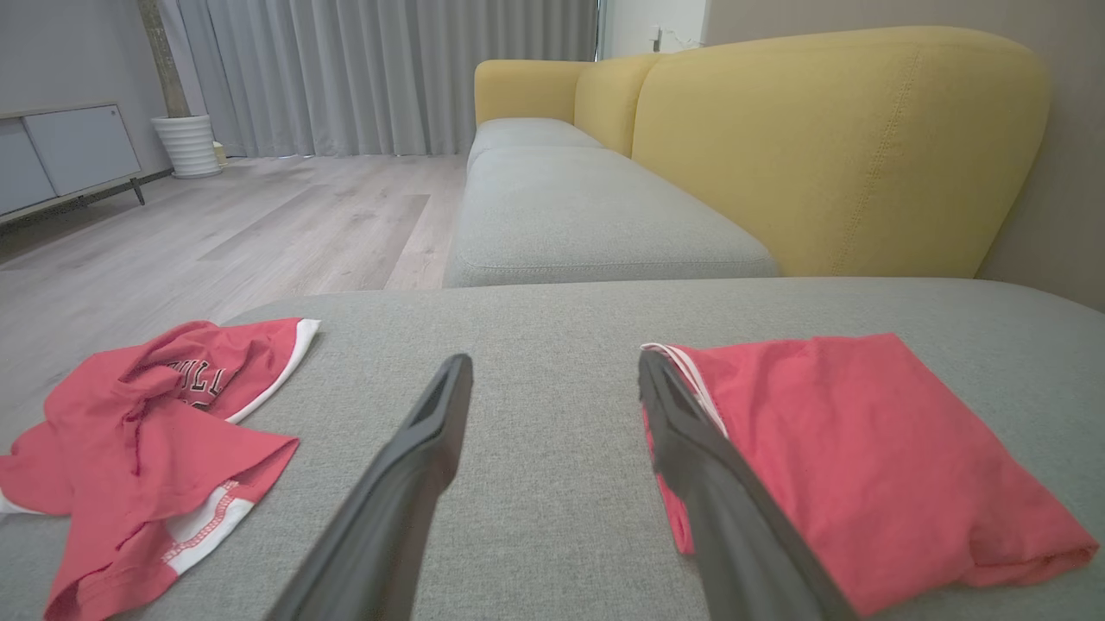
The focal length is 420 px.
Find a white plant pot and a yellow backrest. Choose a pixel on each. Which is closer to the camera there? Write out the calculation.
White plant pot: at (186, 136), depth ≈ 257.3 cm
Yellow backrest: at (849, 136), depth ≈ 61.2 cm
Compare the depths: 61.2 < 257.3
Answer: yellow backrest
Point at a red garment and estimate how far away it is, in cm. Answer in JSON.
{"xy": [918, 511], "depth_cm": 19.8}
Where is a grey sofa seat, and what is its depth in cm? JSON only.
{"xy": [573, 218], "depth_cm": 74.4}
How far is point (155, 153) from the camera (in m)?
2.57
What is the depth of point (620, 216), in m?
0.76
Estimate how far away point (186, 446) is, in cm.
25.0
